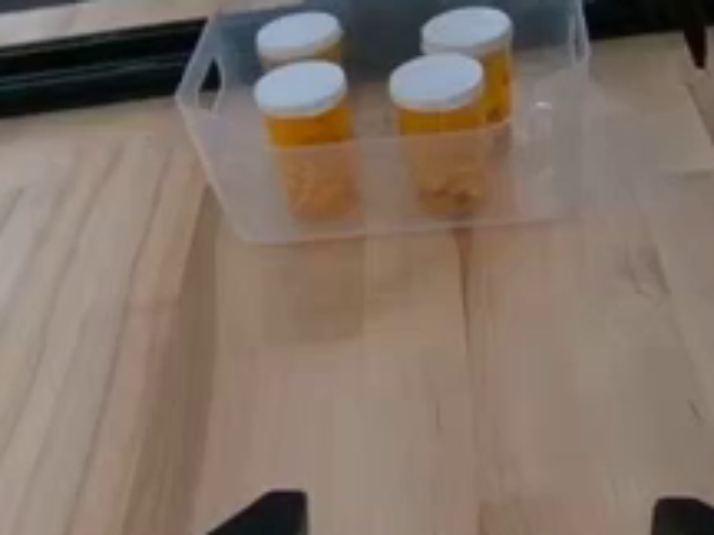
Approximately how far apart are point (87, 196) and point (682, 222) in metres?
0.325

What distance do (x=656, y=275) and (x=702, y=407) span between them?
0.088 meters

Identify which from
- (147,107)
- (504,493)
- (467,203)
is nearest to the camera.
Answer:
(504,493)

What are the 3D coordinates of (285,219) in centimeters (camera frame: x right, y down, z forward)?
(-3.5, -2.3, 53.9)

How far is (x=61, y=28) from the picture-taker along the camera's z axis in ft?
2.661

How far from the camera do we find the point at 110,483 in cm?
42.0

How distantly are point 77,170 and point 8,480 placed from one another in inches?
10.11

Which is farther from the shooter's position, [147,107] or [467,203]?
[147,107]

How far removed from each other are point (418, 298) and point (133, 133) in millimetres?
260

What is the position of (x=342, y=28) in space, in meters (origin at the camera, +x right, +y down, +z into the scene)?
(-0.008, -0.134, 0.621)

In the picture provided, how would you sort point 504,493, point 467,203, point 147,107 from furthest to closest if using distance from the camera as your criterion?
1. point 147,107
2. point 467,203
3. point 504,493

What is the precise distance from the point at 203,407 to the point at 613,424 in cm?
16.9

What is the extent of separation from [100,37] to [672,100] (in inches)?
15.21

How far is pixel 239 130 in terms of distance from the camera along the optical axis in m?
0.525

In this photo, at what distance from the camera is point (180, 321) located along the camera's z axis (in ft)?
1.652

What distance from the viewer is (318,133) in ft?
1.699

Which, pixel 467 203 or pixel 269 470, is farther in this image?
pixel 467 203

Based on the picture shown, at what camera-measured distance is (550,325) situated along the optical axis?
46.2 cm

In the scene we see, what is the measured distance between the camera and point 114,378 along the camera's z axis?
475 mm

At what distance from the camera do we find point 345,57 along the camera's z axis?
0.627 meters

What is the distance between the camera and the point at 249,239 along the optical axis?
1.807ft

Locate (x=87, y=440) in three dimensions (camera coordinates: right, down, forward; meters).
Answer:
(-0.111, 0.072, 0.443)
